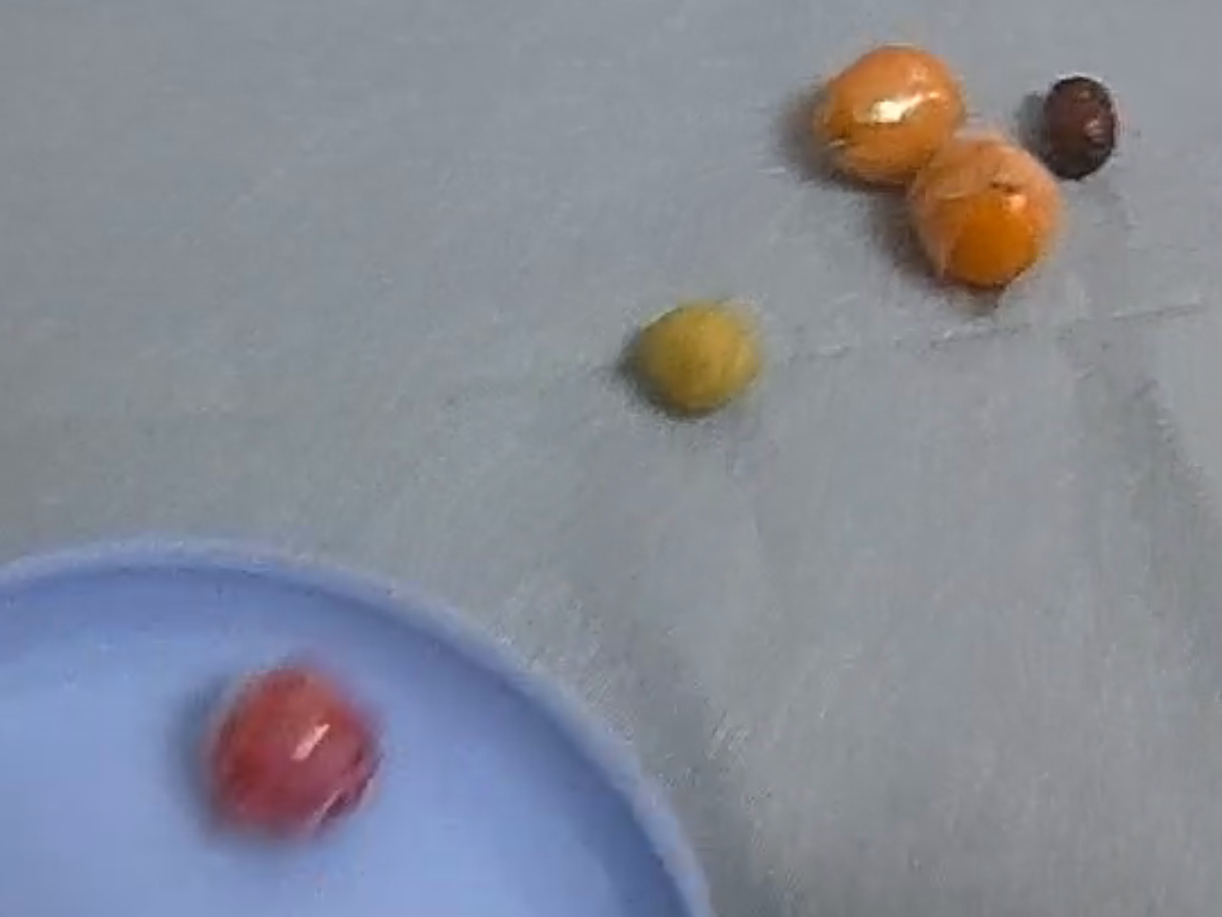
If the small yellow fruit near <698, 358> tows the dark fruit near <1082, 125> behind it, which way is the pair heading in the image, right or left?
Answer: Left.
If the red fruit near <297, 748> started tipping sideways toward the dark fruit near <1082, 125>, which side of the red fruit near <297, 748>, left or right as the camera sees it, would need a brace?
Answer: Right.
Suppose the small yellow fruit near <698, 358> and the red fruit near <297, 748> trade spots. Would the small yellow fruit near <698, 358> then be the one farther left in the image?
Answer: Yes.
